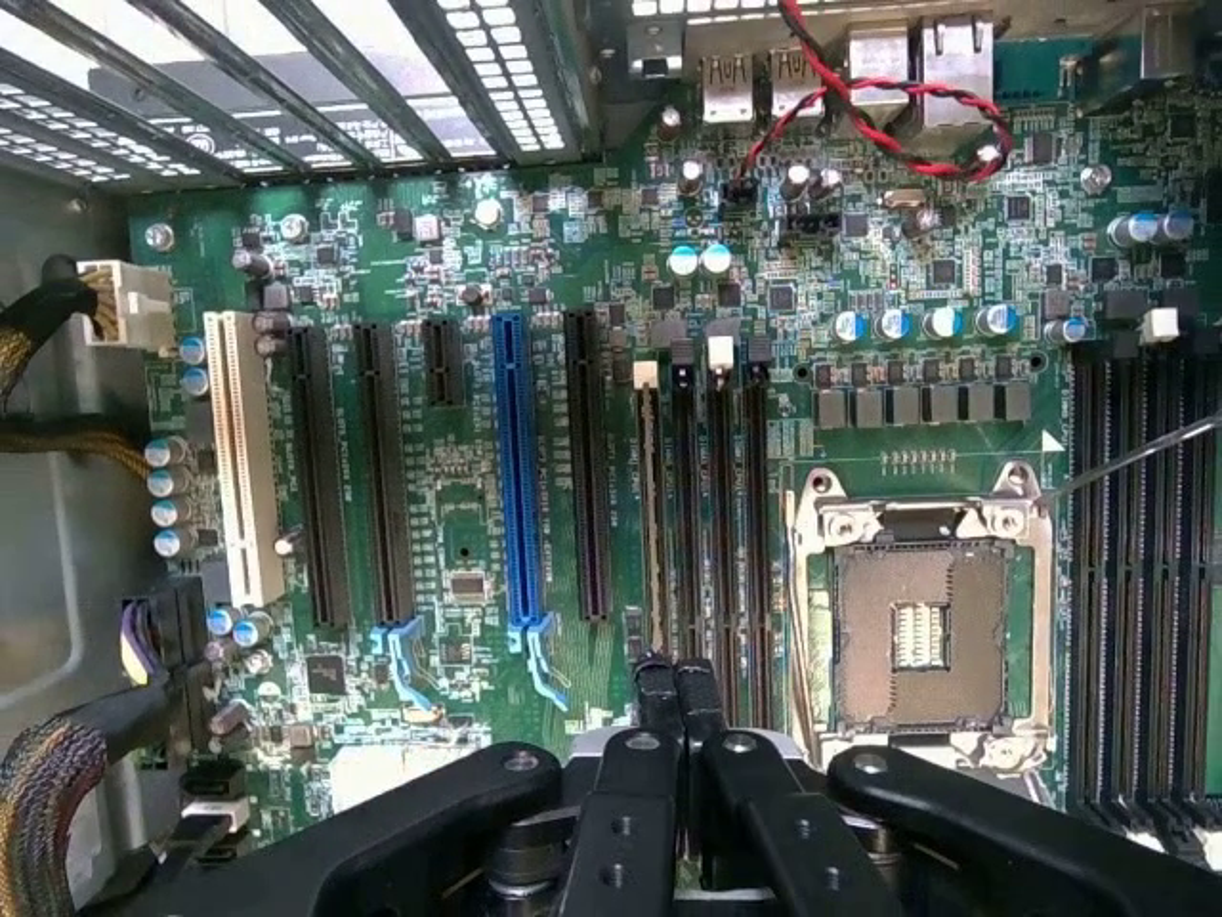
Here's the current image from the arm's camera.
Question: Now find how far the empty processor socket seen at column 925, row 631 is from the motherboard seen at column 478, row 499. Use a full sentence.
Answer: The 3D distance between the motherboard and the empty processor socket comes to 139 millimetres.

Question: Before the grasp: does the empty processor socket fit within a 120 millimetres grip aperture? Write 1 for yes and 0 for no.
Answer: 1

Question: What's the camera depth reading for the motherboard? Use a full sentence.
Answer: From the lens, the motherboard is about 226 millimetres away.

